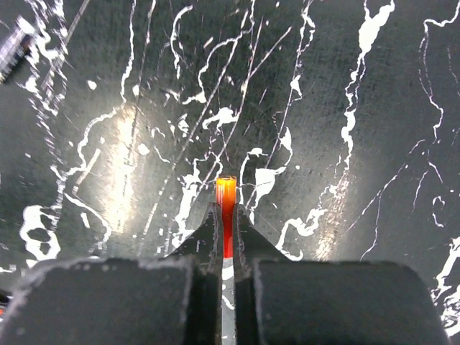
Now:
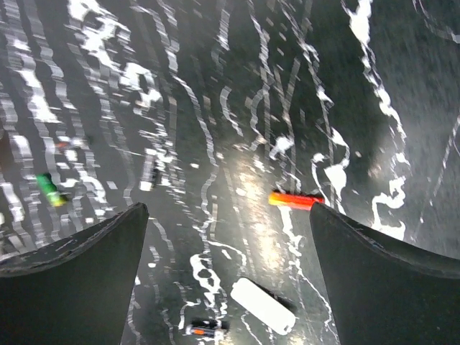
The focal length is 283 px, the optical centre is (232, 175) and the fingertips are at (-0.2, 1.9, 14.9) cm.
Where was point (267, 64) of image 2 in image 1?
[253, 6]
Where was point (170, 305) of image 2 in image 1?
out of view
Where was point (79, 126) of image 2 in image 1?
out of view
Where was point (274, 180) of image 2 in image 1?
[193, 154]
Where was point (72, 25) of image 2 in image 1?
out of view
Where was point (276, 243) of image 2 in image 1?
[159, 228]
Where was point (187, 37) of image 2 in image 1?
out of view
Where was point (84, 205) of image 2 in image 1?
out of view
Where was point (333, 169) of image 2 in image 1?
[265, 172]
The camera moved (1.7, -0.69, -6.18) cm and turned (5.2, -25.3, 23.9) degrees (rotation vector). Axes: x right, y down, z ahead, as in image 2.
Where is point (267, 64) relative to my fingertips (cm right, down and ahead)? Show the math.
In image 1: (253, 6)
Lens distortion: small
Without the rotation = (253, 6) rotated by (-5.2, 25.3, -23.9) degrees = (311, 7)
Parallax in y = 7 - 64 = -57 px
Pixels from centre = 7 - 175 = -168 px
Depth = (focal length × move down - pixels from centre × move ahead) / parallax = (283 × (-0.69) - (-168) × (-6.18)) / (-57) = (-195.27 - 1038.24) / (-57) = -1233.51 / (-57) = 21.6 cm
Right of the camera = (x - centre x) × depth / focal length = (267 - 232) × 21.6 / 283 = 2.7 cm
Down from the camera = (y - centre y) × depth / focal length = (64 - 175) × 21.6 / 283 = -8.5 cm
From the fingertips = (right, down, depth) - fingertips = (2.7, -8.5, 21.6) - (-0.2, 1.9, 14.9) = (2.9, -10.4, 6.7) cm
Would the fingertips close on that exact spot? no
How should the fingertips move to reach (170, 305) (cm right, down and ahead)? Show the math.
In image 1: out of view, so can't triangulate
Depth ≈ 30.8 cm
Right of the camera ≈ -6.8 cm
Down from the camera ≈ 14.3 cm
From the fingertips = (right, down, depth) - fingertips = (-6.8, 14.3, 30.8) - (-0.2, 1.9, 14.9) = (-6.6, 12.4, 15.9) cm
Would the fingertips close on that exact spot? no
